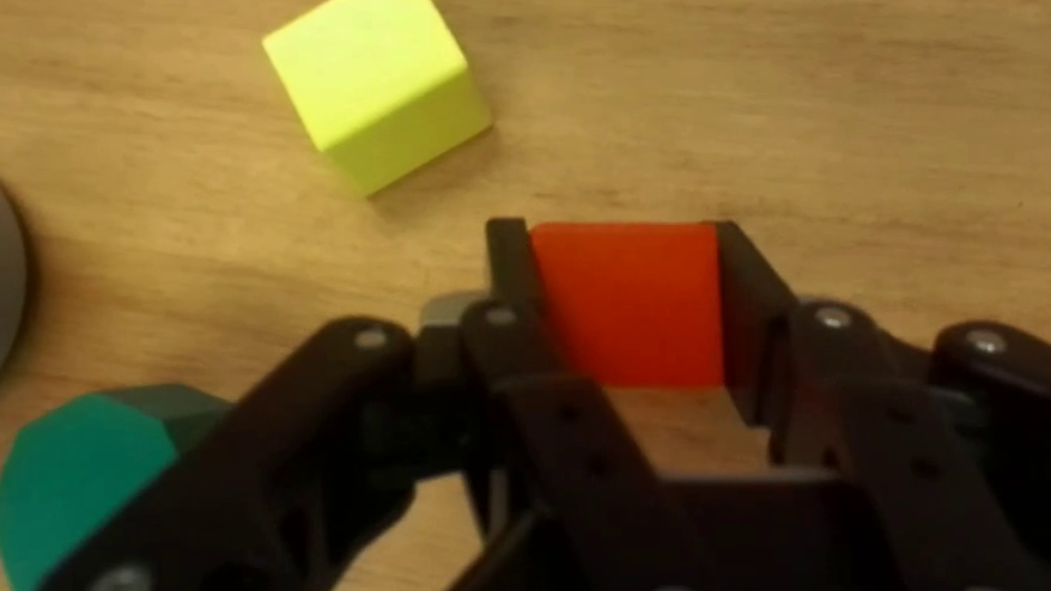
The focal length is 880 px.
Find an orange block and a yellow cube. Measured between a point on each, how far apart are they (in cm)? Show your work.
Orange block: at (626, 273), depth: about 15.6 cm
Yellow cube: at (366, 58), depth: about 17.3 cm
Difference in the image plane: about 6.3 cm
Depth difference = 17.3 - 15.6 = 1.7 cm
Total distance = sqrt(difference in the image plane^2 + depth difference^2) = sqrt(6.3^2 + 1.7^2) = 6.5 cm
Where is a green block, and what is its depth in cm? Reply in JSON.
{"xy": [90, 452], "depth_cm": 15.5}
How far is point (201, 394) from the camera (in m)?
0.192
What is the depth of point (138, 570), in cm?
8.1
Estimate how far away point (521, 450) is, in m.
0.091
